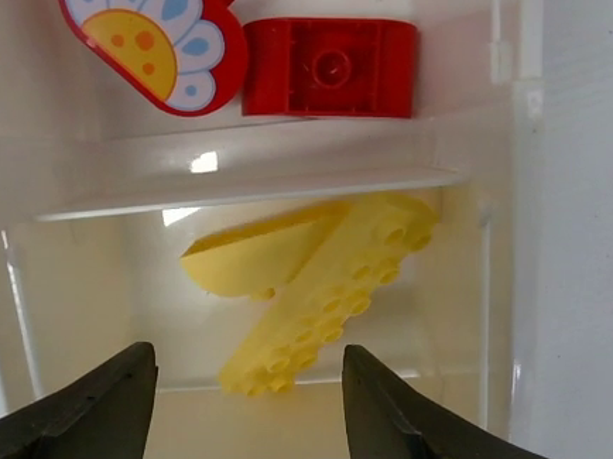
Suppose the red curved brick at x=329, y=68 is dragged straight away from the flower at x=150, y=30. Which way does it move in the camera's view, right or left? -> right
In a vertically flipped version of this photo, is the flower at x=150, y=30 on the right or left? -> left
